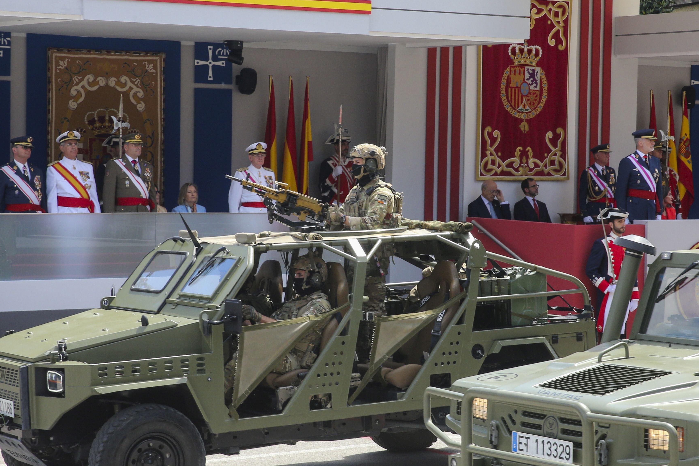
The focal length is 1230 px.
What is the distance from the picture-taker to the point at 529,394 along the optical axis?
19.3ft

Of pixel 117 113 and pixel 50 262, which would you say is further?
pixel 117 113

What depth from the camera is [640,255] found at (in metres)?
6.70

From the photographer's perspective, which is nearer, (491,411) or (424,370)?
(491,411)

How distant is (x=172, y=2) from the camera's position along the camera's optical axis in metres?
13.8

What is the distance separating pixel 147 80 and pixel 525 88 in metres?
5.03

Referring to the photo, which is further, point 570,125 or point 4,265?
point 570,125

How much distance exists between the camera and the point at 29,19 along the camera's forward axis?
1324 centimetres

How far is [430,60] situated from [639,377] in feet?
35.2

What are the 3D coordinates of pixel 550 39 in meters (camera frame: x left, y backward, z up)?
(-2.72, -16.58, 2.62)

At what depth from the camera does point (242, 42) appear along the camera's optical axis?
633 inches

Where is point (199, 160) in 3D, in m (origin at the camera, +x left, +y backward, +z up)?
(1.97, -16.30, 0.96)

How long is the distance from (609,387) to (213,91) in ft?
37.0

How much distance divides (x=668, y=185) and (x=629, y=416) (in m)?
13.5

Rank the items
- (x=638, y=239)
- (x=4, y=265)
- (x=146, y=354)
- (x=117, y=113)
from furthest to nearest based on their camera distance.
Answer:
(x=117, y=113)
(x=4, y=265)
(x=146, y=354)
(x=638, y=239)

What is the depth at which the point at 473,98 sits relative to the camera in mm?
16339

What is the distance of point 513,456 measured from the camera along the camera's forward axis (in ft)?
19.2

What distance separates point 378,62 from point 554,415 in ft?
38.0

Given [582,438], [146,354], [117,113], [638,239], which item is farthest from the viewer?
[117,113]

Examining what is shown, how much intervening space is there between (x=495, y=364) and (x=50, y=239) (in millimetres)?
4954

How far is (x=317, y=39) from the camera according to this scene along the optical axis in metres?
15.7

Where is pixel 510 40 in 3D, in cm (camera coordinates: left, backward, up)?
(-201, -1531, 241)

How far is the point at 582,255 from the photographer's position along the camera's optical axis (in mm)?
14109
